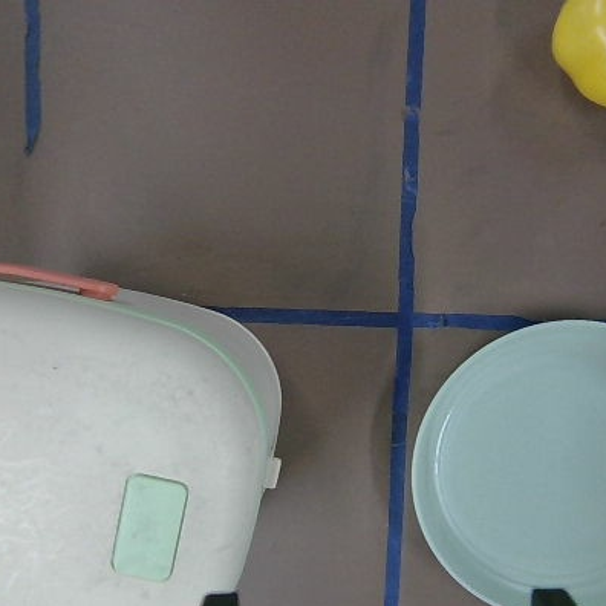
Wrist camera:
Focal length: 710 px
Which way should the gripper drift, right or left, to bump into the pale green button near (149, 528)? Answer: left
In a 1x2 grid whose cells are indexed by increasing x, which cell contains the green plate near (570, 452), column 0 or column 1? Answer: column 1
Which side of the frame, right or left, is free of the pale green button near (149, 528)? Answer: right
